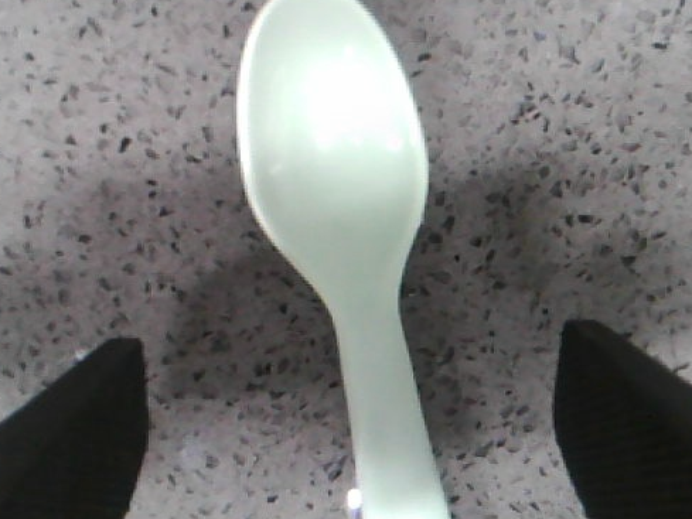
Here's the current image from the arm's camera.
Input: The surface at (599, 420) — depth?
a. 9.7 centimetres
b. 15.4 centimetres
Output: a. 9.7 centimetres
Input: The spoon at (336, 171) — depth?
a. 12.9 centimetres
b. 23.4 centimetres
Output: a. 12.9 centimetres
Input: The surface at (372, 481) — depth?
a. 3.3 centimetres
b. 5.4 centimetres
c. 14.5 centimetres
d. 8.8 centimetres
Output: c. 14.5 centimetres
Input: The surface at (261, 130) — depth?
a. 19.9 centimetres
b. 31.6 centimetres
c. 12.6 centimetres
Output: c. 12.6 centimetres
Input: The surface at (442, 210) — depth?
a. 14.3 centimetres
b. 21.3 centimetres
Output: a. 14.3 centimetres
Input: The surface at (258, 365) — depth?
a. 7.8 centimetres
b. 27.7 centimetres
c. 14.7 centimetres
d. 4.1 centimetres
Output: c. 14.7 centimetres
